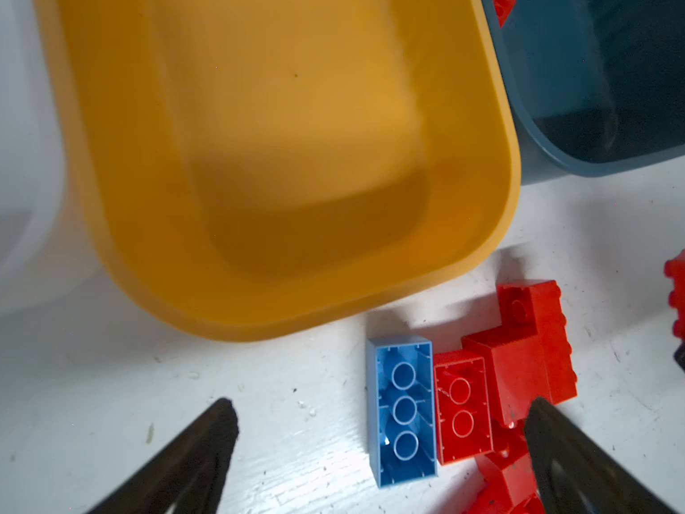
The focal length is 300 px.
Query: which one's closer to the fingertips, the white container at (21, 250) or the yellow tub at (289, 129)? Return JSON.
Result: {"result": "white container"}
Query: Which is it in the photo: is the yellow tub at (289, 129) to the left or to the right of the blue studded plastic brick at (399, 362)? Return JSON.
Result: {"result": "left"}
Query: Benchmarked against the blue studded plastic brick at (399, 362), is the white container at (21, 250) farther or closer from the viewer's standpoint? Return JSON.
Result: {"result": "closer"}
